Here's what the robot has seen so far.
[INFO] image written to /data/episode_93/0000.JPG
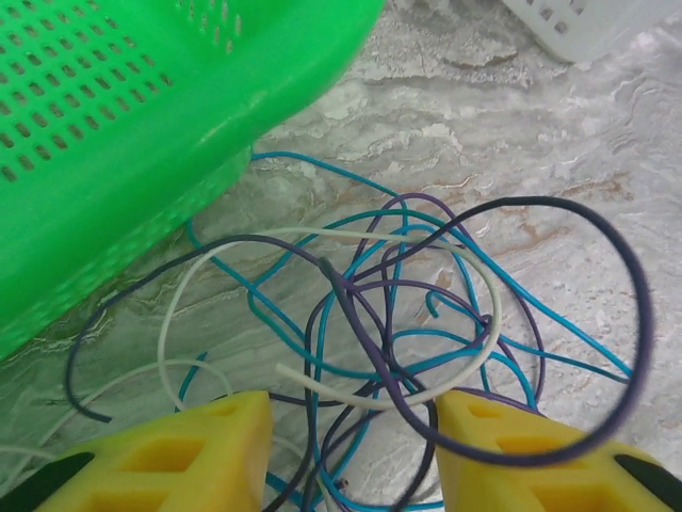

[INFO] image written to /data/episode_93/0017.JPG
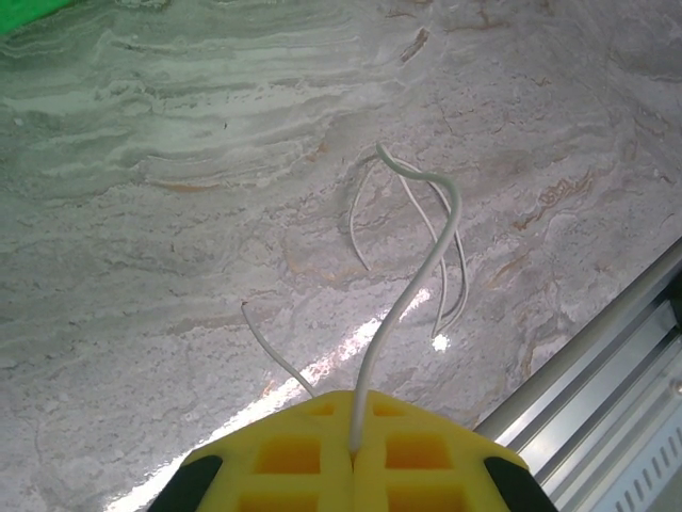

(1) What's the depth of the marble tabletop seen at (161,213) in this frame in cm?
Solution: 17
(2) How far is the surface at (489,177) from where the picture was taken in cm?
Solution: 23
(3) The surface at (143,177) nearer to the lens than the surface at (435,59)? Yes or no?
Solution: yes
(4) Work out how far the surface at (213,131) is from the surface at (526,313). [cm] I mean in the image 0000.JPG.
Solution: 14
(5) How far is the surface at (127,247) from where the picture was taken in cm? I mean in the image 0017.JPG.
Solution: 16
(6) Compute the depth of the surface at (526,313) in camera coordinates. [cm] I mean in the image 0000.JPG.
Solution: 16
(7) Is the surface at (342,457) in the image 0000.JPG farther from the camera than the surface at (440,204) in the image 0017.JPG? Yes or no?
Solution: no
